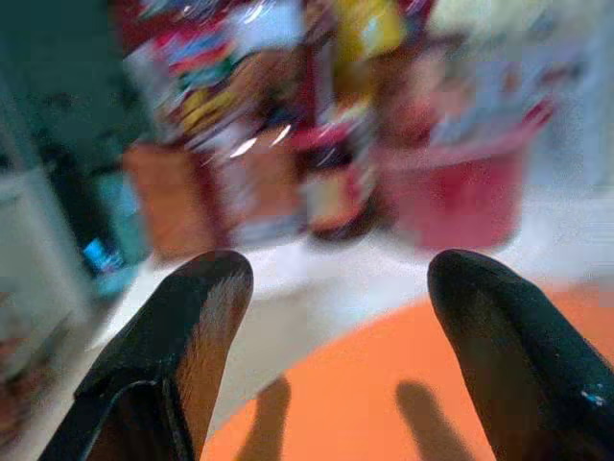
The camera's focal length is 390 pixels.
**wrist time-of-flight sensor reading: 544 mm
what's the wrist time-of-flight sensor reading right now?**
the wrist time-of-flight sensor reads 544 mm.

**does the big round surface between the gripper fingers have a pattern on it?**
no, it looks plain with just a couple of shadows falling on it.

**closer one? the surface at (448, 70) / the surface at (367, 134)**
The surface at (448, 70).

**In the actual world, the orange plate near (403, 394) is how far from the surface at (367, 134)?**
25.6 cm.

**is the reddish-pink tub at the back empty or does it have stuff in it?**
it looks like it has stuff in it, with things sticking up over the rim.

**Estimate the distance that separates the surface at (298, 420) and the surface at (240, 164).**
26.8 cm.

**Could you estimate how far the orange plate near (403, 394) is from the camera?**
16.1 cm.

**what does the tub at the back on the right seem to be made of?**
it looks like it's made of plastic.

